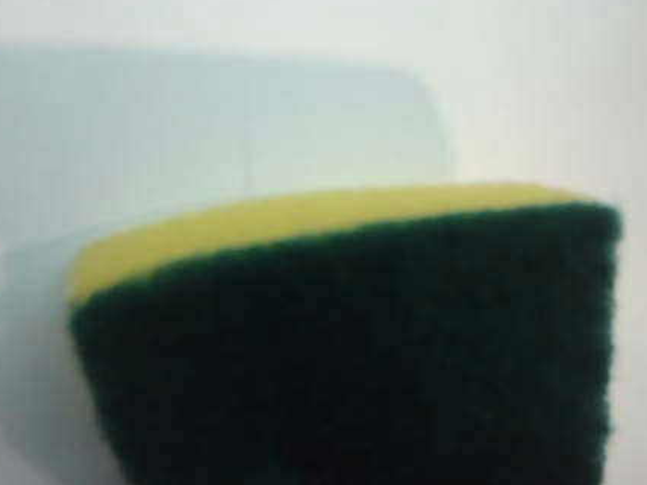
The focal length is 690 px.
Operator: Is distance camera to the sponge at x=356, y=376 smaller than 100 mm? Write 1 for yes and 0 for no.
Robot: 1
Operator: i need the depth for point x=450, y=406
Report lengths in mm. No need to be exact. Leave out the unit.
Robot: 87
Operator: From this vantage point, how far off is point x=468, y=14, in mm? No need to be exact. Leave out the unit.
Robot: 113
